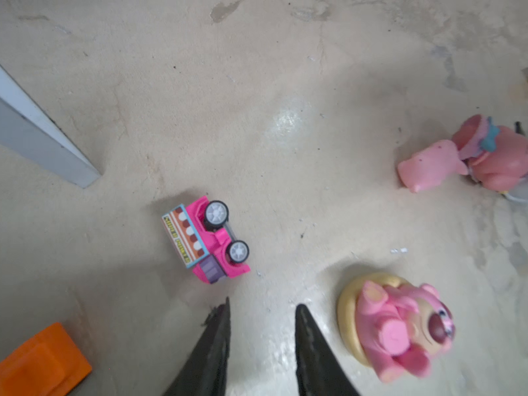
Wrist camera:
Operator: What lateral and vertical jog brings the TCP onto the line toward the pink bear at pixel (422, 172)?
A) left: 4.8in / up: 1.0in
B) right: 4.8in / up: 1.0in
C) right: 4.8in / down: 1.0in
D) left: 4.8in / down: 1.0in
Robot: B)
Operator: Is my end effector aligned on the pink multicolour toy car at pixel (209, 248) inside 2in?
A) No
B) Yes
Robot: B)
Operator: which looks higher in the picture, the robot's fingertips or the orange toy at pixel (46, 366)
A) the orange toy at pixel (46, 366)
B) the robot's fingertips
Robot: B)
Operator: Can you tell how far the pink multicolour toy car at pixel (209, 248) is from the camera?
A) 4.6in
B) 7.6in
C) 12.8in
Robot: A)
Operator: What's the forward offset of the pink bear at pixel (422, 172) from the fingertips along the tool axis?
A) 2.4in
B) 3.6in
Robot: B)
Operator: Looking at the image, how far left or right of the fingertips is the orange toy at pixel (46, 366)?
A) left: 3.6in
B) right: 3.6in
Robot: A)
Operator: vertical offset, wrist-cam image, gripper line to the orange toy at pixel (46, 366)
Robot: down: 0.7in
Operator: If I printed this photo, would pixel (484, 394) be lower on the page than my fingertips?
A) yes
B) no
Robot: A)
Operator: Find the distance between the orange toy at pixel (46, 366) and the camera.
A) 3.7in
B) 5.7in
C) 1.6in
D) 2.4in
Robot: A)
